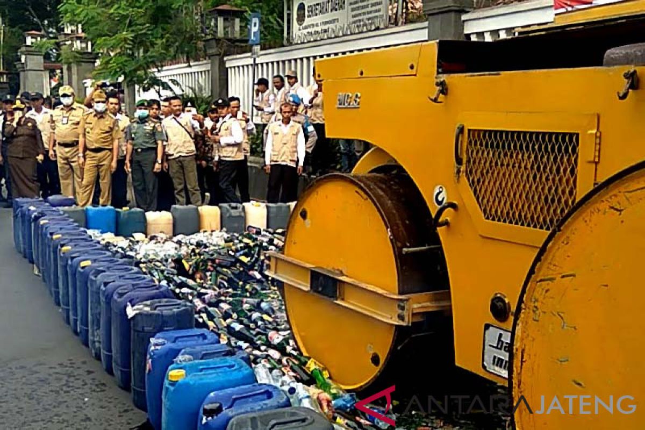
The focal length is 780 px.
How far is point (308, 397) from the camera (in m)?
3.87
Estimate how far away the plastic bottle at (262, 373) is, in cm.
441.0
